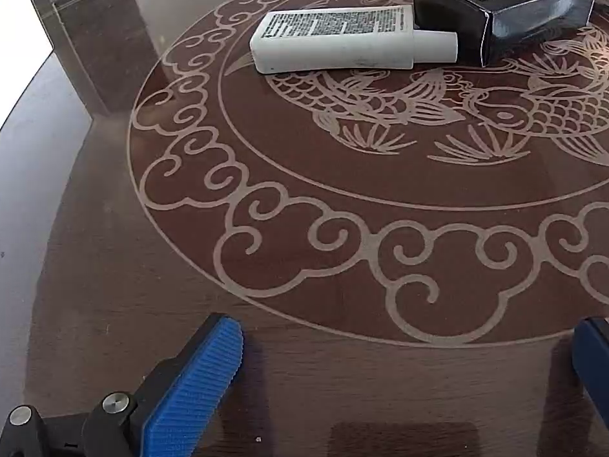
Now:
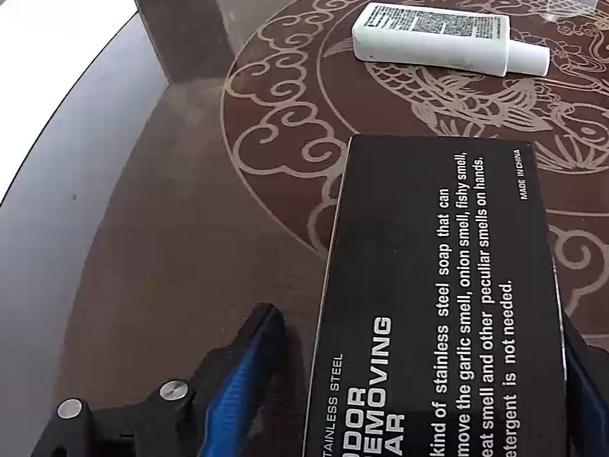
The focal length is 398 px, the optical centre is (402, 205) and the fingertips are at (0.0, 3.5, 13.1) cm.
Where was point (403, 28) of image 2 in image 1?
[302, 34]
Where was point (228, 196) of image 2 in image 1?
[139, 236]
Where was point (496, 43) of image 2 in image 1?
[400, 35]
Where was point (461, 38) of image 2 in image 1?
[362, 35]
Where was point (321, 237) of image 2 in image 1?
[227, 269]
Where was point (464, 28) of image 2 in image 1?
[365, 25]
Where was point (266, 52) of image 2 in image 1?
[170, 78]
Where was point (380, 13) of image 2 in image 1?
[279, 21]
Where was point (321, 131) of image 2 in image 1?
[222, 155]
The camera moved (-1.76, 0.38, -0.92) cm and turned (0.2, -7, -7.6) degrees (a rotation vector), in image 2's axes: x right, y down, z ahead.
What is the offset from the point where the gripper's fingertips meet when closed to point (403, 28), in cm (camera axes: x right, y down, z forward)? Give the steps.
Match in image 1: (302, 34)
Lens distortion: too large to triangulate
Depth ~ 20.2 cm
Right of the camera ~ 0.0 cm
Down from the camera ~ -9.6 cm
Offset = (right, down, depth) - fingertips = (0.0, -9.6, 20.2) - (0.0, 3.5, 13.1) = (0.0, -13.1, 7.1) cm
Would the fingertips close on that exact spot? no
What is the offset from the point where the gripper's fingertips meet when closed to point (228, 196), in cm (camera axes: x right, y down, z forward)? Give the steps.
Match in image 1: (139, 236)
Lens distortion: too large to triangulate
Depth ~ 15.7 cm
Right of the camera ~ -7.4 cm
Down from the camera ~ -0.4 cm
Offset = (right, down, depth) - fingertips = (-7.4, -0.4, 15.7) - (0.0, 3.5, 13.1) = (-7.4, -3.9, 2.6) cm
Would the fingertips close on that exact spot? no
